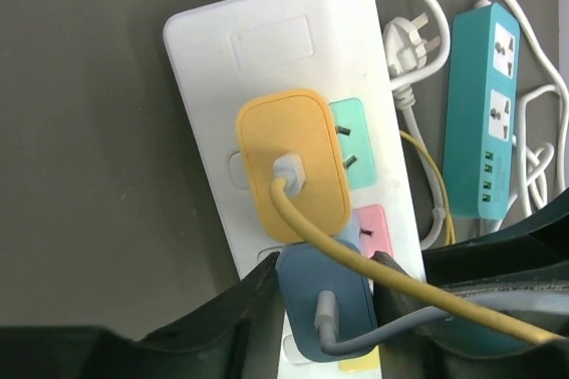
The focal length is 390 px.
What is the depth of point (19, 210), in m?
0.132
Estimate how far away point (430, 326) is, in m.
0.079
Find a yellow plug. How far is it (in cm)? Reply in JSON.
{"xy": [277, 124], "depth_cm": 12.3}
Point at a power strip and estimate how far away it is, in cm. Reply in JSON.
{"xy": [483, 80], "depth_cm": 27.4}
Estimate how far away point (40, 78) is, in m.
0.133
